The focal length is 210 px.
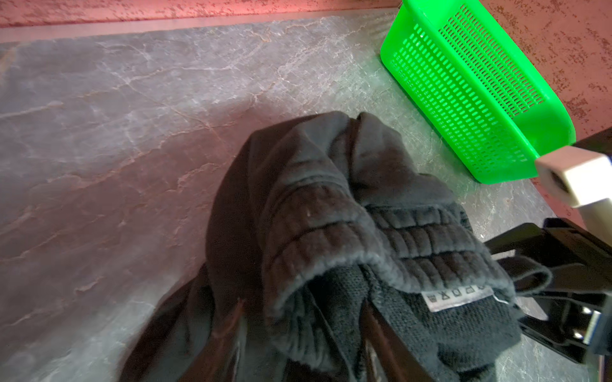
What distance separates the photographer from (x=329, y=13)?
0.388 meters

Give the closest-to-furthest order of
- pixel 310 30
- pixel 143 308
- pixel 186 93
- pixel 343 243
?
pixel 343 243 → pixel 143 308 → pixel 186 93 → pixel 310 30

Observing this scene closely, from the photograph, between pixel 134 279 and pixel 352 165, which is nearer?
pixel 352 165

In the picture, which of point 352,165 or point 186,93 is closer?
point 352,165

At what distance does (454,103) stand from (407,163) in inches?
11.61

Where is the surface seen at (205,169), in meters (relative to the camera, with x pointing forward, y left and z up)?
(0.210, 0.095, 0.018)

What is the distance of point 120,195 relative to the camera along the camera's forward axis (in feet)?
0.577

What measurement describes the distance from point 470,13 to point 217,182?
0.579m

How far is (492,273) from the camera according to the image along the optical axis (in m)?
0.099

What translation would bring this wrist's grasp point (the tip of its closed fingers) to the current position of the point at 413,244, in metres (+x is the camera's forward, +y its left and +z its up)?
(0.009, -0.053, 0.026)

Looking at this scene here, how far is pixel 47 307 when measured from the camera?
0.140 metres

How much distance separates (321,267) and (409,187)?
0.069 meters

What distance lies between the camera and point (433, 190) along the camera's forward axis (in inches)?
4.49

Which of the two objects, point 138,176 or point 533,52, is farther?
point 533,52

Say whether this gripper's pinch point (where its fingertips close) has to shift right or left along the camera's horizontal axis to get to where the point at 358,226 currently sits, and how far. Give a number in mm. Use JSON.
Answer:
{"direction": "right", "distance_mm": 21}

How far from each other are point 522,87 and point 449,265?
554 mm

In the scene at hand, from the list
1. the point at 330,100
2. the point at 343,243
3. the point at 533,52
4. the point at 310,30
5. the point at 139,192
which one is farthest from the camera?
the point at 533,52

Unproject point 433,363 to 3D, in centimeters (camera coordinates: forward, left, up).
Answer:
(11.2, -6.8, -8.5)

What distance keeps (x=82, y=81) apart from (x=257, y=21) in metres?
0.225

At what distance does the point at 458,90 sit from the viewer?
321 mm

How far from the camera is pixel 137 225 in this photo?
0.173m

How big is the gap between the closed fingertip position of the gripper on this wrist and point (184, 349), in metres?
0.099

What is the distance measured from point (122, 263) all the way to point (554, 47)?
761mm

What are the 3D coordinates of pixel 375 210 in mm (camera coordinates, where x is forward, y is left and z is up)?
(114, -38, -11)

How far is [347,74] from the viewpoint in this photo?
349 millimetres

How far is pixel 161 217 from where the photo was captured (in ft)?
0.596

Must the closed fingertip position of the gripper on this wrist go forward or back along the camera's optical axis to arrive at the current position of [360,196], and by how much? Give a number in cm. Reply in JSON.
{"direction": "forward", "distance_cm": 2.3}
